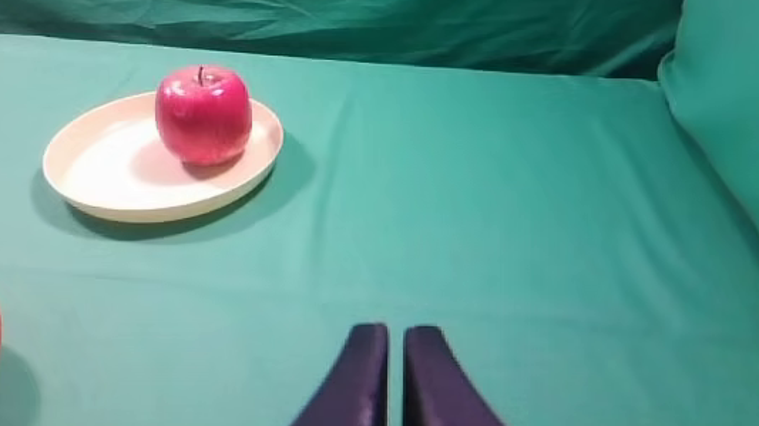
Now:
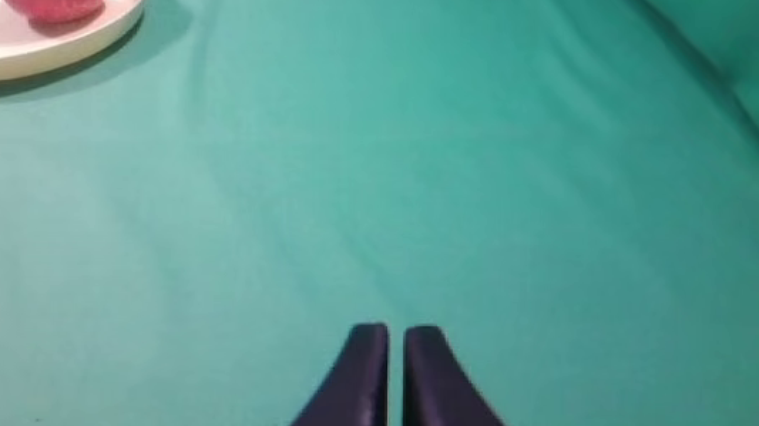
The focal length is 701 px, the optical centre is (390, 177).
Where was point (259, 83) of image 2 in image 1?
[371, 241]
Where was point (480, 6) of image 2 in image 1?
[570, 174]
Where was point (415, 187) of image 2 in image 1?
[502, 367]
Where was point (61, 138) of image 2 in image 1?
[208, 285]
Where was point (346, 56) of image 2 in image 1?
[447, 219]
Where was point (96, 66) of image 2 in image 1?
[236, 211]
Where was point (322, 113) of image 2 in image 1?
[424, 279]
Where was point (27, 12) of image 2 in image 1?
[183, 156]
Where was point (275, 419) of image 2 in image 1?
out of view
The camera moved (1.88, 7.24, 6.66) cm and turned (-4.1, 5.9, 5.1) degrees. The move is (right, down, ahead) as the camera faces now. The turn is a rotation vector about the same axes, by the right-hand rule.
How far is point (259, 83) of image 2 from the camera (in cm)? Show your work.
Match in image 1: (371, 241)
Lens distortion: small
Without the rotation = (371, 241) rotated by (4.1, -5.9, -5.1) degrees = (302, 196)
Shift in y = 196 - 83 = 113 px
Pixels from centre = 196 - 177 = 19 px
Depth = (focal length * move down - pixels from centre * move ahead) / shift = (701 * 7.24 - 19 * 6.66) / 113 = (5075.24 - 126.54) / 113 = 4948.7 / 113 = 43.8 cm
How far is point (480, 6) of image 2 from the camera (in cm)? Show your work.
Match in image 1: (570, 174)
Lens distortion: small
Without the rotation = (570, 174) rotated by (4.1, -5.9, -5.1) degrees = (492, 112)
Shift in y = 112 - 6 = 106 px
Pixels from centre = 112 - 177 = -65 px
Depth = (focal length * move down - pixels from centre * move ahead) / shift = (701 * 7.24 - (-65) * 6.66) / 106 = (5075.24 - (-432.9)) / 106 = 5508.14 / 106 = 52.0 cm
